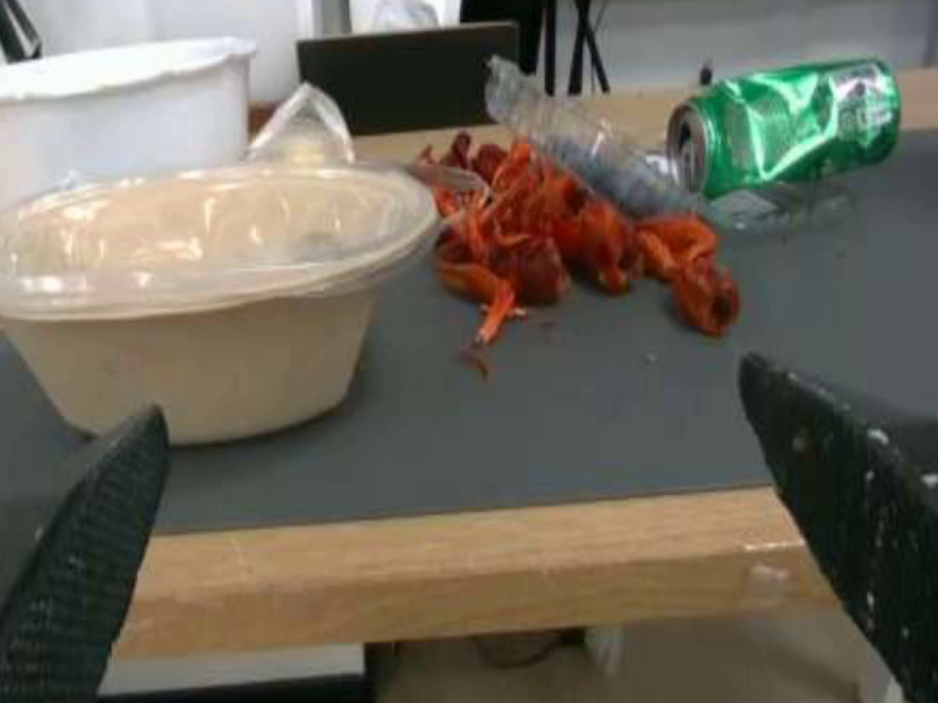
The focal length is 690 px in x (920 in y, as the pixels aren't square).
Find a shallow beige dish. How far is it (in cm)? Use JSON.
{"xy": [205, 296], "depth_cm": 23.2}
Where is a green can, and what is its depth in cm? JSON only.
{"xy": [804, 122], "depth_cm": 45.8}
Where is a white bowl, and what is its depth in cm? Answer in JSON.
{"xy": [116, 112], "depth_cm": 44.3}
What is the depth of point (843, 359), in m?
0.32
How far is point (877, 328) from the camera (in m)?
0.34
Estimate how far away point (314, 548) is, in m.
0.24
